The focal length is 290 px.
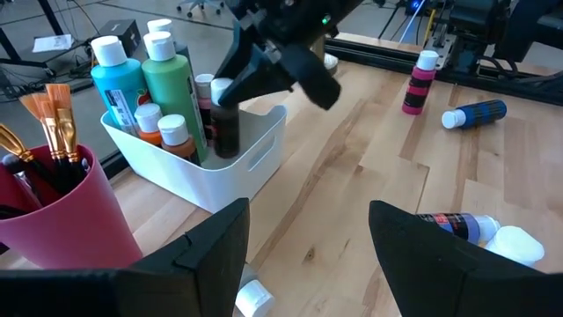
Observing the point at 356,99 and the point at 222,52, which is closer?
the point at 356,99

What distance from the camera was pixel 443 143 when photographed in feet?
1.382

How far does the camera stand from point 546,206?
33.3cm

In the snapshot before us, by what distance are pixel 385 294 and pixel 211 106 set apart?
0.868 ft

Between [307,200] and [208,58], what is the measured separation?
2713mm

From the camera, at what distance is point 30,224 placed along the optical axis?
0.569 ft

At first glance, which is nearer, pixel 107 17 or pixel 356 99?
pixel 356 99

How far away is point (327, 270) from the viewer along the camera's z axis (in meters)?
0.277

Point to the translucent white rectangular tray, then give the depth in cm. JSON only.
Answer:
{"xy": [230, 167], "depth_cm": 27.0}

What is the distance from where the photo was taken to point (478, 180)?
0.366m

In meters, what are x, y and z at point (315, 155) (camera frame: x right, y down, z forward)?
(0.044, -0.008, 0.406)

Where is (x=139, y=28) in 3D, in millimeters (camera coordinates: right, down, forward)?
(-1684, -1543, 3289)

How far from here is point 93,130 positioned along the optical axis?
6.202 ft

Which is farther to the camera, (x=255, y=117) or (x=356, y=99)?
(x=356, y=99)

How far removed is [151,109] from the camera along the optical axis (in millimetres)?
306

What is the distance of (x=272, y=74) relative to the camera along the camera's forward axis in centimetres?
27.9

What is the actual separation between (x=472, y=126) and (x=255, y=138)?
348mm

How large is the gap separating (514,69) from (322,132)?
42.6 cm
